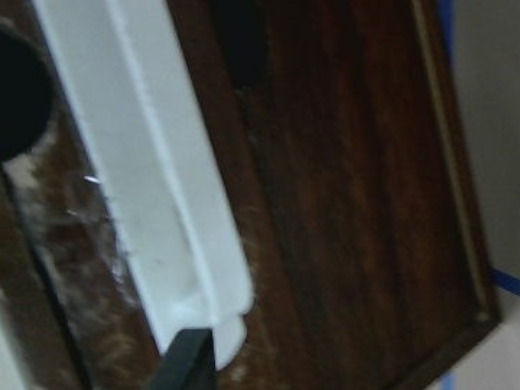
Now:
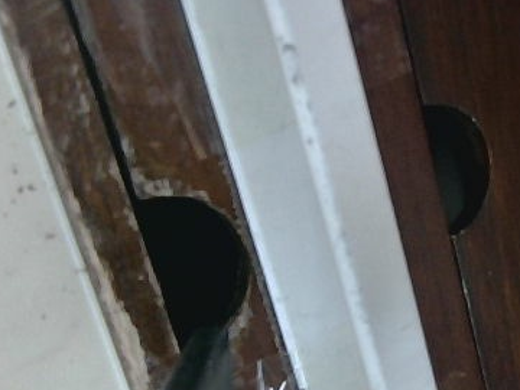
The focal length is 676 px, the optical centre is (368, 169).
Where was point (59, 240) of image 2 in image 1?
out of view
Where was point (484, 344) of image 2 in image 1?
[272, 187]
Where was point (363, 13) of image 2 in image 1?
out of view
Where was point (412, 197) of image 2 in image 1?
[200, 51]
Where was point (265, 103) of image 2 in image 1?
out of view
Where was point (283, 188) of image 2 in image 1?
[81, 18]
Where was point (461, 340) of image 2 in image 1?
[251, 179]
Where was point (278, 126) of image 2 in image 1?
out of view
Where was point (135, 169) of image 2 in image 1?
out of view
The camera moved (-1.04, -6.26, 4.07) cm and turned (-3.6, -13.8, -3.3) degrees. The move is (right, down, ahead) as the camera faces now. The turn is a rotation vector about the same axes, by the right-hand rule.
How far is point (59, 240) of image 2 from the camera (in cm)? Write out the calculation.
In image 1: out of view, so can't triangulate
Depth by eye ≈ 14.8 cm
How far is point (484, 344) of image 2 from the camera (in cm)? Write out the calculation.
In image 1: (272, 187)
Lens distortion: small
With the camera's turn undone = (272, 187) rotated by (3.6, 13.8, 3.3) degrees = (436, 144)
Disparity in y = 144 - 344 = -200 px
Pixels from centre = 144 - 169 = -25 px
Depth = (focal length × move down - pixels from centre × move ahead) / disparity = (676 × (-6.26) - (-25) × 4.07) / (-200) = (-4231.76 - (-101.75)) / (-200) = -4130.01 / (-200) = 20.7 cm
